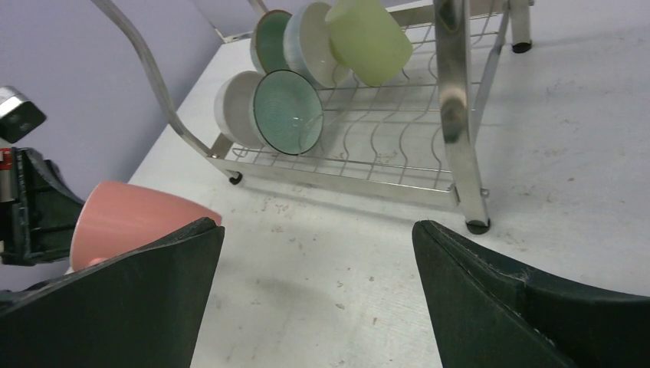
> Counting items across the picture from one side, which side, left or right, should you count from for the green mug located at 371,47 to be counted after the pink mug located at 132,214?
left
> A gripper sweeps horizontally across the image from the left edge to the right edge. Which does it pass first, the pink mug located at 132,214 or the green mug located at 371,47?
the pink mug
